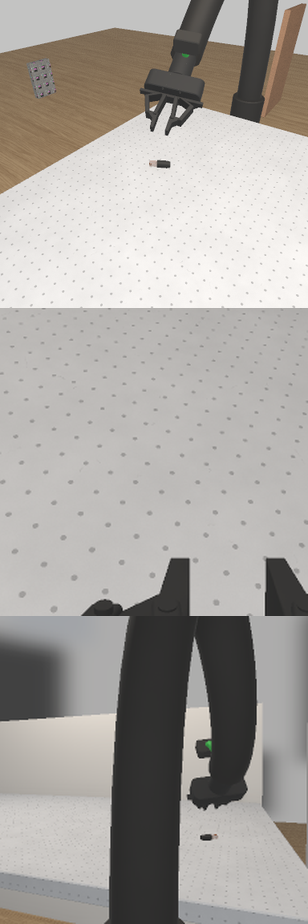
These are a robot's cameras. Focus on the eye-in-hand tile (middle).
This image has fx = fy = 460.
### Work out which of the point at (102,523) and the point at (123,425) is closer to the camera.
The point at (102,523) sits closer.

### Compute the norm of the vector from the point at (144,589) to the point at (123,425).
Looks like 11.8 cm.

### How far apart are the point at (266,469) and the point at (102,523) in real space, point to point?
It's about 11.1 cm.

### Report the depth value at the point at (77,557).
That's 24.7 cm.

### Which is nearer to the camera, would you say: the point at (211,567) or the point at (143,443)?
Pretty sure it's the point at (211,567).

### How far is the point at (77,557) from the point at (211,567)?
It comes to 6.8 cm.

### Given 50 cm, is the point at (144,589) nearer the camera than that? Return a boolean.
true

